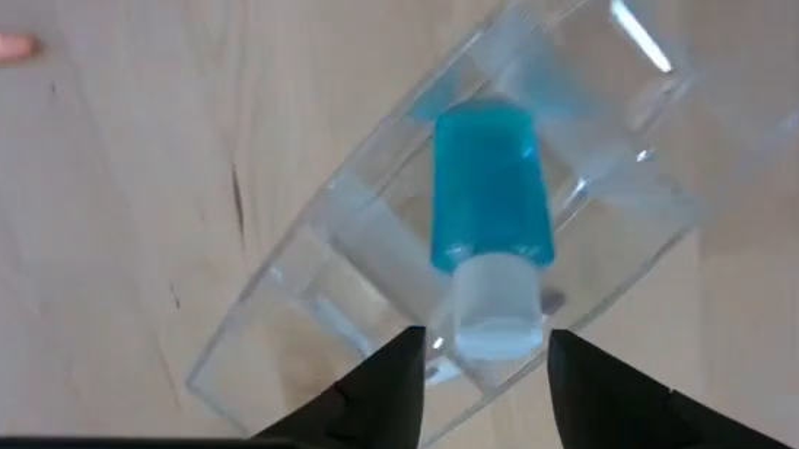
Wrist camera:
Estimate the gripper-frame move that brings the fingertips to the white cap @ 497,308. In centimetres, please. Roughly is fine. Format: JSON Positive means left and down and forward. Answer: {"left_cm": 0, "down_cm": -1, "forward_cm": 0}
